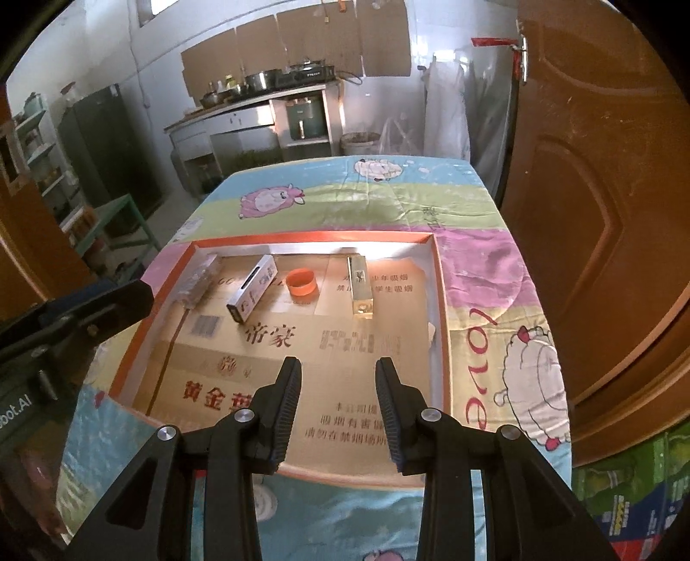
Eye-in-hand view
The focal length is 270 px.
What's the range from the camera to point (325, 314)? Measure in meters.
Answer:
0.241 meters
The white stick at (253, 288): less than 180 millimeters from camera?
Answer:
no
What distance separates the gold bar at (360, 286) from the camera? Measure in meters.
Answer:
0.234 meters
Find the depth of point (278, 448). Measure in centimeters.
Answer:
7.1 centimeters
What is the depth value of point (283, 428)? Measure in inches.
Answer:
3.1 inches
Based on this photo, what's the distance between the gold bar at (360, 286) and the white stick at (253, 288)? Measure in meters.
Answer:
0.103 meters
